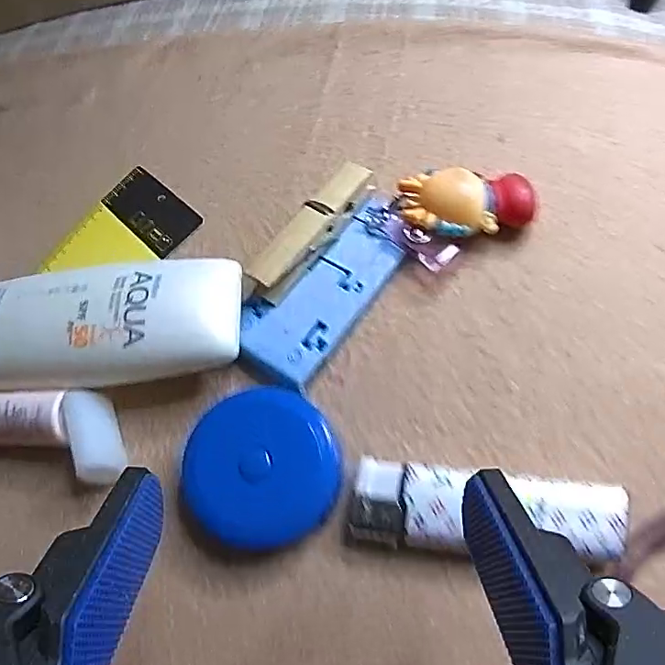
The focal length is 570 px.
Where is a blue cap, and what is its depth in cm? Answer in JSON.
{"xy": [263, 458], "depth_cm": 16.6}
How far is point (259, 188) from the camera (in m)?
0.23
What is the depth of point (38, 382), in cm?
18.8
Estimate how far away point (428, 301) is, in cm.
19.1
